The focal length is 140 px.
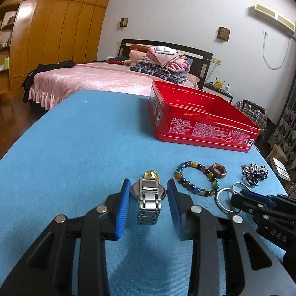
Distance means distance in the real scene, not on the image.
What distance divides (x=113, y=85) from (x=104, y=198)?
2.274 feet

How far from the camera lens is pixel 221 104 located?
0.400 meters

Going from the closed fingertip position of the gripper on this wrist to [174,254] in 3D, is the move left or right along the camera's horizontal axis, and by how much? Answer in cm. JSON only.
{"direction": "right", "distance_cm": 2.3}

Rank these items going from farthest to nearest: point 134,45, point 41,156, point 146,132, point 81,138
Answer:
1. point 134,45
2. point 146,132
3. point 81,138
4. point 41,156

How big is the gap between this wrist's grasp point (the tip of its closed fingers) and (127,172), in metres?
0.049

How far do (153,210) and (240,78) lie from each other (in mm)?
2496

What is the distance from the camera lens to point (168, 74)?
1.242 m

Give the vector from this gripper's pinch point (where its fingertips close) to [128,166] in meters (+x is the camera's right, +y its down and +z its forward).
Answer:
(-0.026, -0.012, 0.051)

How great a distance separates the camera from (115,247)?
0.097 meters

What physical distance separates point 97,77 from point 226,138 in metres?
0.896

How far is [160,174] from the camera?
0.179 meters

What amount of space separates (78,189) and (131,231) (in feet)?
0.241

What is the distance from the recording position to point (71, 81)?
71.6 cm

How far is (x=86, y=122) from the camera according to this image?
25.2 centimetres

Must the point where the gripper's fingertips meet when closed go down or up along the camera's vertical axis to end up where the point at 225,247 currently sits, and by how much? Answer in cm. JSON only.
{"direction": "down", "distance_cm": 1.9}

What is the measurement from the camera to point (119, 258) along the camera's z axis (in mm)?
89

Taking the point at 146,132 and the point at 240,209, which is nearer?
the point at 240,209

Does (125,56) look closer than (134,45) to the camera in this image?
No

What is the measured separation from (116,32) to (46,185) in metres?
3.555

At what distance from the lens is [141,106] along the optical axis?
364 millimetres

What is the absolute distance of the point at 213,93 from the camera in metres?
1.759

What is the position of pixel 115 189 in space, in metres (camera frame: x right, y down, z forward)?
(-0.036, 0.046, 0.148)

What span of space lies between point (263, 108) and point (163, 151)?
2342 mm

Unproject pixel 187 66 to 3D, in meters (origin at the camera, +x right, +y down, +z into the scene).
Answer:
(0.427, -0.889, 1.286)

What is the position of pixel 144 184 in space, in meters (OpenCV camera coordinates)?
(-0.003, 0.029, 0.110)

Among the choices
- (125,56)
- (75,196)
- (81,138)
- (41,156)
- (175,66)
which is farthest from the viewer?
(125,56)

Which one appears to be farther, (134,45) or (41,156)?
(134,45)
